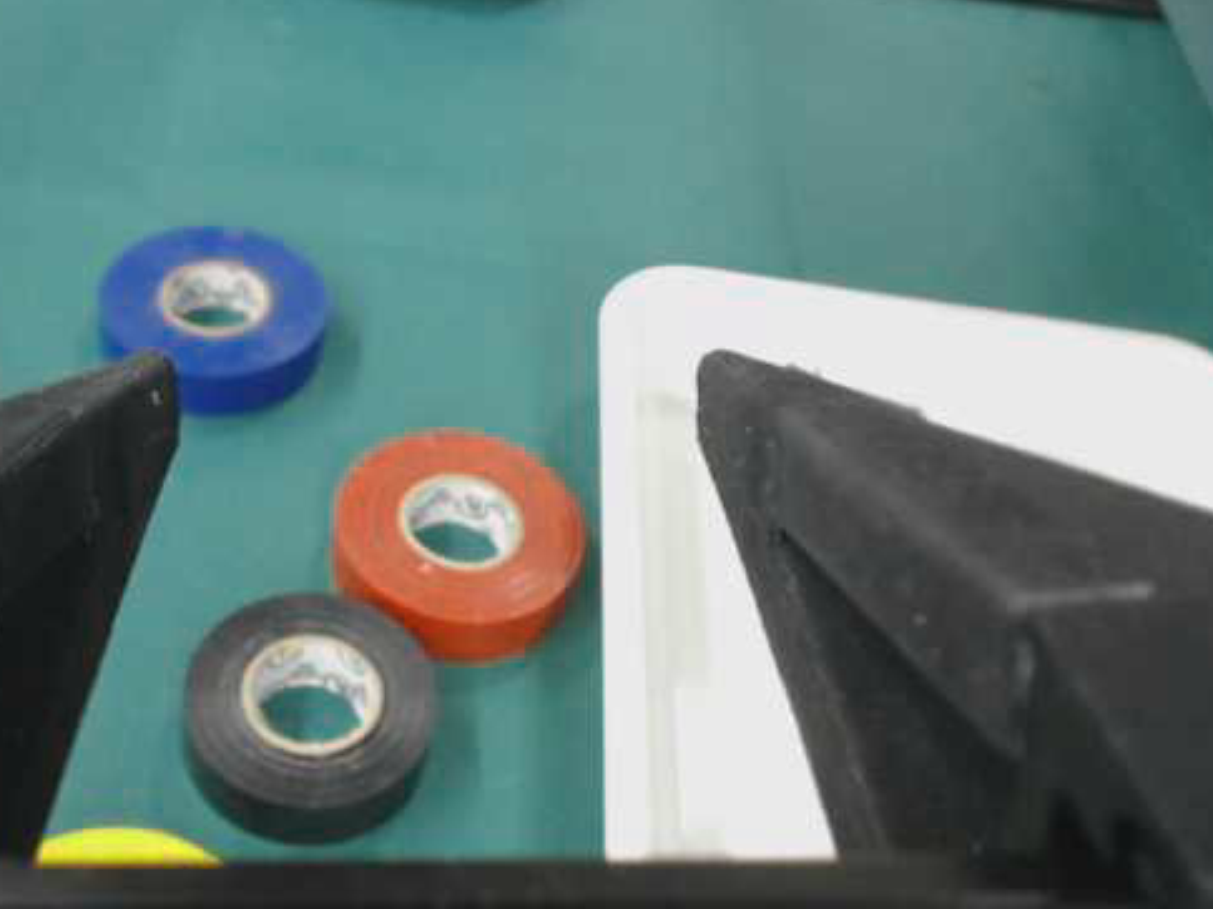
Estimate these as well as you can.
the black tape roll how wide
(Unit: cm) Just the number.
6.2
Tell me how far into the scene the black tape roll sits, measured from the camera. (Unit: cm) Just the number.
39.3
